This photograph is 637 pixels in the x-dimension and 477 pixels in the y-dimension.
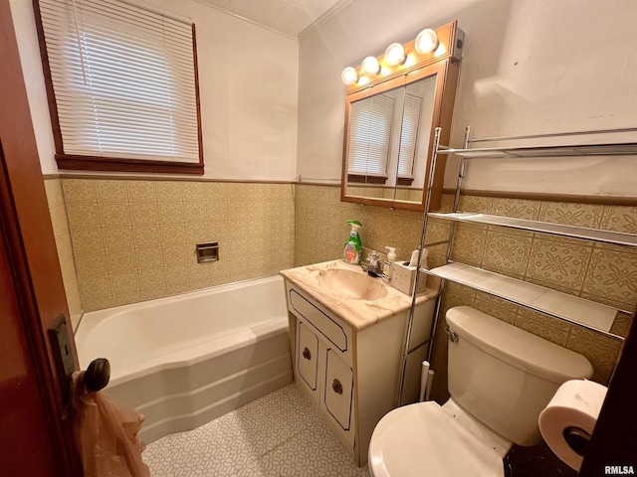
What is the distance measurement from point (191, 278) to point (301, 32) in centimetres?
208

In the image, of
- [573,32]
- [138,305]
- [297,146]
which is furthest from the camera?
[297,146]

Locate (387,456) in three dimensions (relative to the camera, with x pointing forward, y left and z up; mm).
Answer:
(820, -221, -698)

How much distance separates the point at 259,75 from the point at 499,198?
1.84 m

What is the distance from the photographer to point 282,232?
92.0 inches

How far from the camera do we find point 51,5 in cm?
130

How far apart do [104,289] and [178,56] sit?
5.22 ft

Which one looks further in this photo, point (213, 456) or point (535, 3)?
point (213, 456)

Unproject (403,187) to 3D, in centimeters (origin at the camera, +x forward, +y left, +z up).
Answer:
(132, -44, 26)

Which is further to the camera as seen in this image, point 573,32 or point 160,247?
point 160,247

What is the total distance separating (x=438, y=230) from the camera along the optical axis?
1211mm

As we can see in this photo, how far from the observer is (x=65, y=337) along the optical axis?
1.38 ft

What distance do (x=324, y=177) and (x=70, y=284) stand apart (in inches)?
65.3

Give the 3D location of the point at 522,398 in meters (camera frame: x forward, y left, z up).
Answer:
(0.83, -0.66, -0.52)

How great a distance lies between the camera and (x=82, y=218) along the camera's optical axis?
1.53 m

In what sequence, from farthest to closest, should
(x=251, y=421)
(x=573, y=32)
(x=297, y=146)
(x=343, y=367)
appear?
(x=297, y=146)
(x=251, y=421)
(x=343, y=367)
(x=573, y=32)

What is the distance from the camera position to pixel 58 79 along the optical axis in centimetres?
137

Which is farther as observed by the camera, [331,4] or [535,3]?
[331,4]

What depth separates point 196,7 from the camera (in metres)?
1.64

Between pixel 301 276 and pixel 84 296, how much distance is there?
1.43 meters

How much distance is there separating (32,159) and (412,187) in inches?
49.8

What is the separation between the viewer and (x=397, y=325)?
1.13 m

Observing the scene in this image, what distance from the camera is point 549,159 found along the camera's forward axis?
880 millimetres
